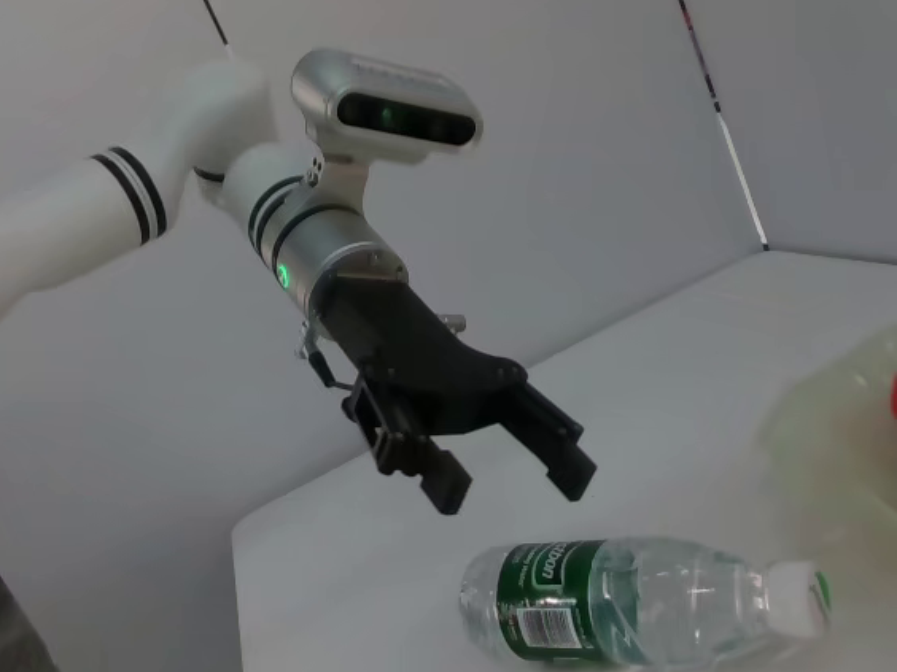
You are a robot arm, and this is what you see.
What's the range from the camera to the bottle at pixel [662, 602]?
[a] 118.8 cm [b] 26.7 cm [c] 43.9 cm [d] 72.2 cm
c
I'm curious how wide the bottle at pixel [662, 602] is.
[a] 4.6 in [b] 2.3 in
b
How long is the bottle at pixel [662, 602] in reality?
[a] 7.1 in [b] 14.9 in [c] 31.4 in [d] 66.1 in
a
